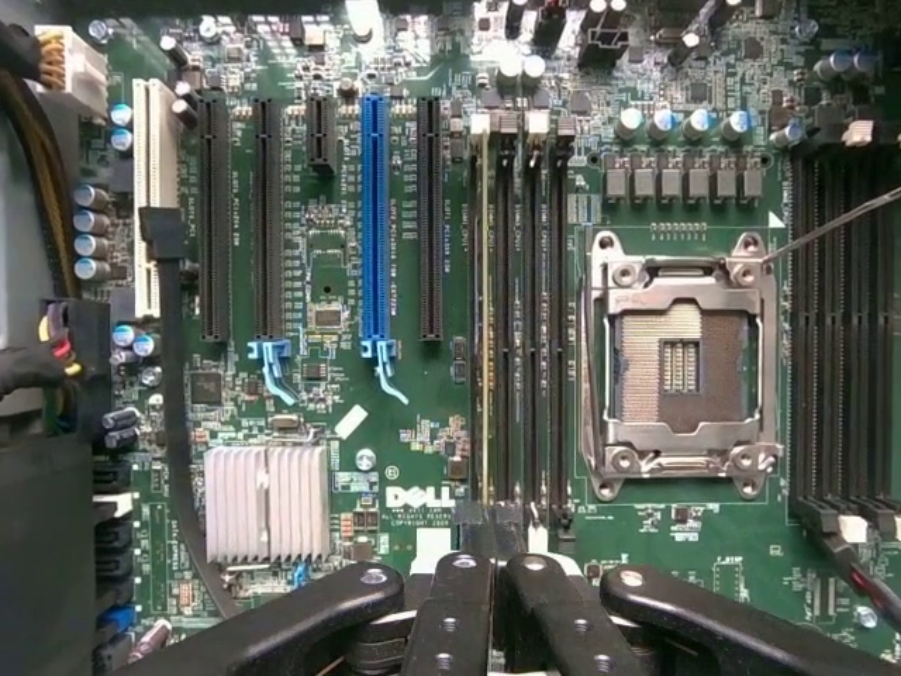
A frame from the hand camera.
1. Judging by the image, how wide do you think the finned silver heatsink seen at x=268, y=492 is, in inches?
Around 1.8 in, I'd say.
2. How far from the camera would you say the processor socket is, in inches?
Looks like 8.3 in.
3. Estimate the camera's range to the motherboard. (in inches)
The depth is 8.3 in.
